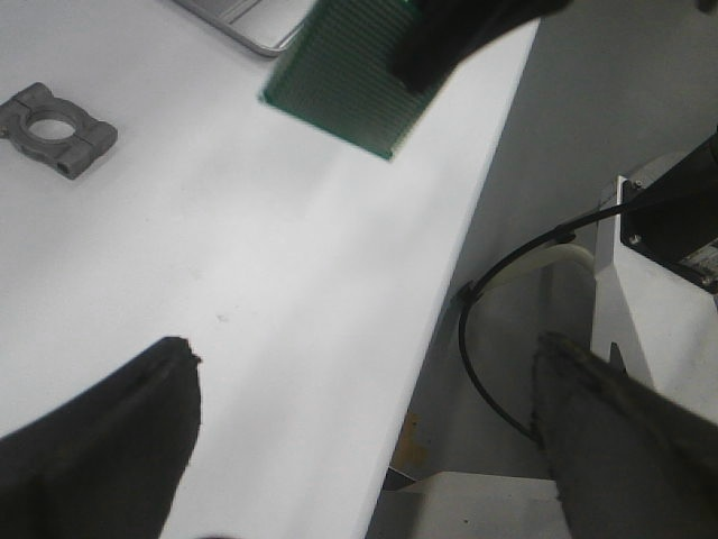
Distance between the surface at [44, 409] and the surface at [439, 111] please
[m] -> About 0.352 m apart.
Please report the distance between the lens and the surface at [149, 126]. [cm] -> About 33.6 cm from the camera.
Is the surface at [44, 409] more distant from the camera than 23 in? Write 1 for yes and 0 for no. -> 0
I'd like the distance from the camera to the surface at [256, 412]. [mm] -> Its depth is about 266 mm.
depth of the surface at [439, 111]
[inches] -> The depth is 18.2 in.
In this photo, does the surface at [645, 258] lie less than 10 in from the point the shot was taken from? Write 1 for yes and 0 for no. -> 0
